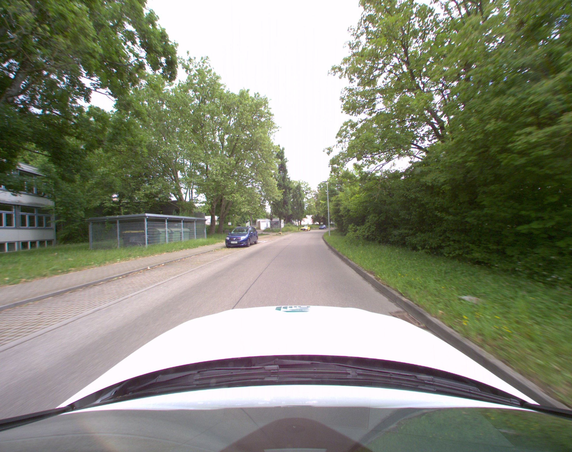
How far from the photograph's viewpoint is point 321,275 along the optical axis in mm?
6730

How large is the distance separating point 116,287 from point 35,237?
31.5m

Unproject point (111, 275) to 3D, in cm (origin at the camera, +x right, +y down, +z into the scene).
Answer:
(-585, 163, 699)

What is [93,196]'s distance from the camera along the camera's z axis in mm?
26153

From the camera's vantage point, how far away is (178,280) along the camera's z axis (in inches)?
251

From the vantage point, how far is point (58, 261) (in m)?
9.47

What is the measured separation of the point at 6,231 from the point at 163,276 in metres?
29.1

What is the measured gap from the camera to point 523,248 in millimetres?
5054

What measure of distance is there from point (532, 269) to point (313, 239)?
18881 millimetres

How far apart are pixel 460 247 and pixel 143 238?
17.9 m

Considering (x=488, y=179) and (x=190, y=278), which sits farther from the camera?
(x=190, y=278)

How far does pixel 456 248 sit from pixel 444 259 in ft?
1.78

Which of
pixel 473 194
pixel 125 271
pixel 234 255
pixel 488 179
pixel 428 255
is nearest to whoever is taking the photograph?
pixel 488 179

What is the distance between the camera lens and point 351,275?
6.67m

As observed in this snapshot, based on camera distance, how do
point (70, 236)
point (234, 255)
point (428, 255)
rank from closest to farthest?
point (428, 255)
point (234, 255)
point (70, 236)

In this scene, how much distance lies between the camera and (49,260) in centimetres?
936

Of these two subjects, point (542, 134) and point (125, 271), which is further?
point (125, 271)

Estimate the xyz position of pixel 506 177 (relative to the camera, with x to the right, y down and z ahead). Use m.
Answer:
(4.63, -1.00, 4.58)

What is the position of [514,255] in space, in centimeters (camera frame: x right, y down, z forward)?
(514, 69, 490)

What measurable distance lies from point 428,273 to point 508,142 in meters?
3.05

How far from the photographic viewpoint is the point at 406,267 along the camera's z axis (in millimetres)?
5681

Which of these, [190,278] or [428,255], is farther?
[428,255]

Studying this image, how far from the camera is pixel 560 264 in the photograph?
400 centimetres
